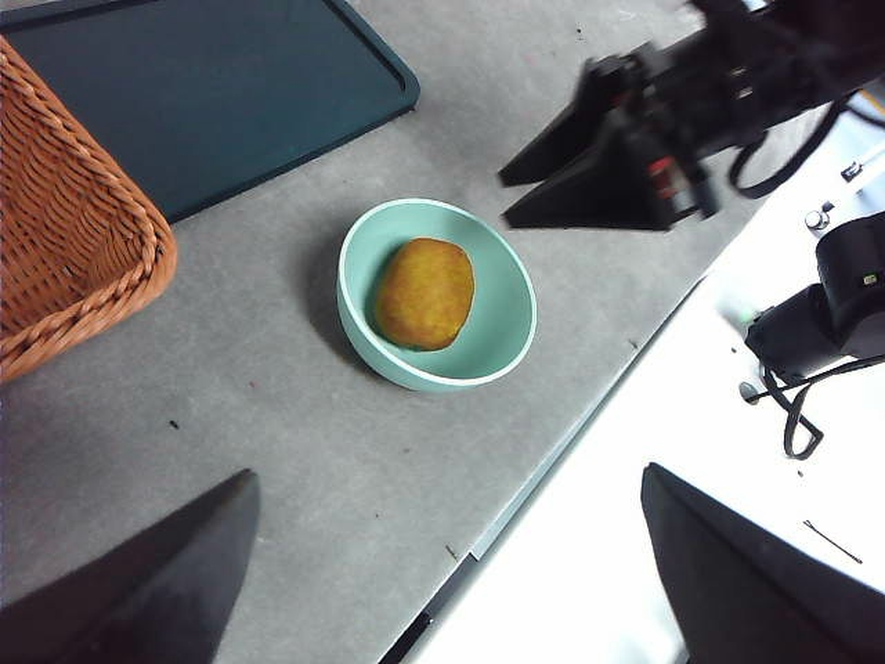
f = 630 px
Input: Should I tell someone to clear more table space for the yellow fruit @ (x=425, y=291) than for the bowl @ (x=492, y=342)?
Output: no
Input: Would a positive result for the width of the yellow fruit @ (x=425, y=291) minus the width of the bowl @ (x=492, y=342) indicate a calculation mistake?
Output: yes
